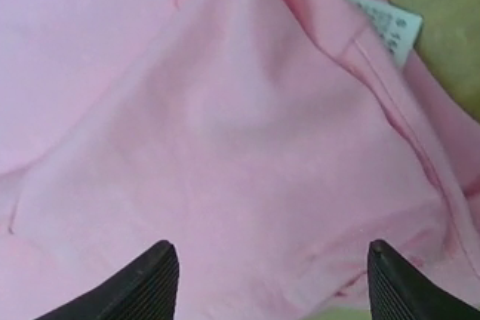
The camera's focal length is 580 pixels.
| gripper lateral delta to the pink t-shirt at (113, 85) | Left by 0.071 metres |
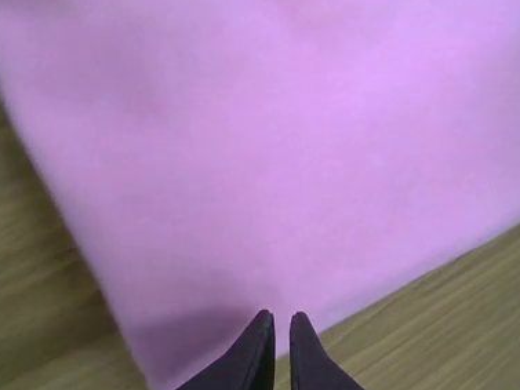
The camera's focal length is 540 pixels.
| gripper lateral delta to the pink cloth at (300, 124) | Right by 0.006 metres |
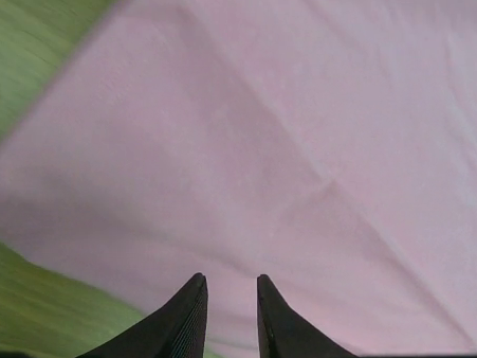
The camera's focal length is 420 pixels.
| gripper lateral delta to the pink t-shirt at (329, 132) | Right by 0.053 metres |
